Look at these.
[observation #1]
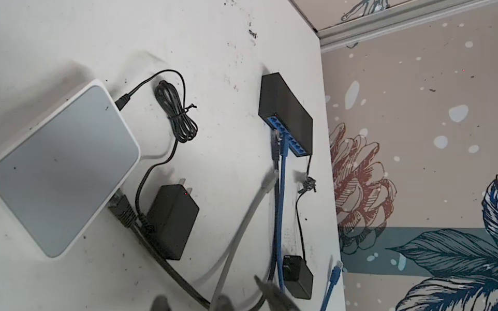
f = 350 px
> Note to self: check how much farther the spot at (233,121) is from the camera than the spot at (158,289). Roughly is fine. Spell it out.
Fourteen centimetres.
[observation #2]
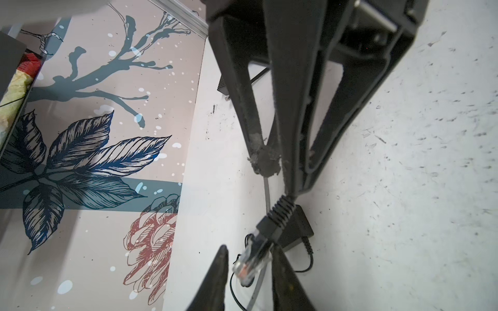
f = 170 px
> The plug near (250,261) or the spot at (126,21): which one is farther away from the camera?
The spot at (126,21).
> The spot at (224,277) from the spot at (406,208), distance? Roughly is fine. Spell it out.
Sixteen centimetres.
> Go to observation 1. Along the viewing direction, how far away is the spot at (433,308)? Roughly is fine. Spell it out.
Seventy-four centimetres.
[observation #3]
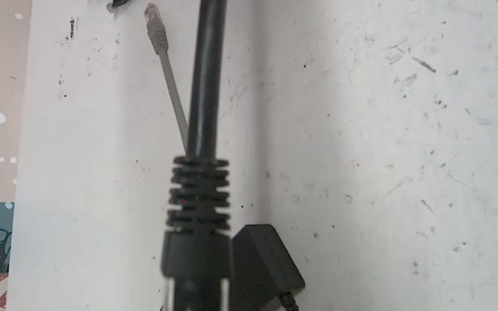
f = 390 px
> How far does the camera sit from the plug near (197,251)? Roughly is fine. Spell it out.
Seven centimetres.
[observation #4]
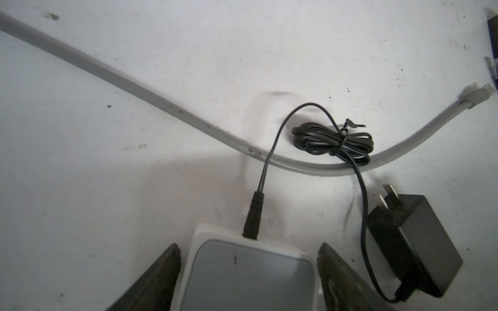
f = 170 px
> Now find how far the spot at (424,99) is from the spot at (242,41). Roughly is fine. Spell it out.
Eighteen centimetres.
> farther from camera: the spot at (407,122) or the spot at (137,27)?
The spot at (407,122).
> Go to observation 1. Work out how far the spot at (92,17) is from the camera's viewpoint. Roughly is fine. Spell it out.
Twenty-six centimetres.
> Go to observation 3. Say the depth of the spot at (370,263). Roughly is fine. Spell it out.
Nineteen centimetres.
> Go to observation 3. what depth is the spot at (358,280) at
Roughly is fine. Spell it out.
Twenty centimetres.
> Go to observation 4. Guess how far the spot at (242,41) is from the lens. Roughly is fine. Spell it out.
Thirteen centimetres.
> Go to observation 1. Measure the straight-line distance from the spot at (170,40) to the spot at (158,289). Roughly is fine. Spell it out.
Twenty-two centimetres.
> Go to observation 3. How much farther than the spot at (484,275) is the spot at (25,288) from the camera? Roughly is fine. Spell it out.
Twenty-six centimetres.
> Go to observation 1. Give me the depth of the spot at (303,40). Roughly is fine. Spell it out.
Seventy-four centimetres.
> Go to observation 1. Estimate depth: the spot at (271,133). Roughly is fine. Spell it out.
Fifty-five centimetres.
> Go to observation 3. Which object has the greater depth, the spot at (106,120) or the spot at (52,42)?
The spot at (52,42).
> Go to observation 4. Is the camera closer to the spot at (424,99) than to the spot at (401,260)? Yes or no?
No.
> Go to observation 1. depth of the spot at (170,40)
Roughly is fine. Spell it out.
Thirty-five centimetres.
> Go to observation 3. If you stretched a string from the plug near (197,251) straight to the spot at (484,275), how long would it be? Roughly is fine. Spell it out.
Fourteen centimetres.
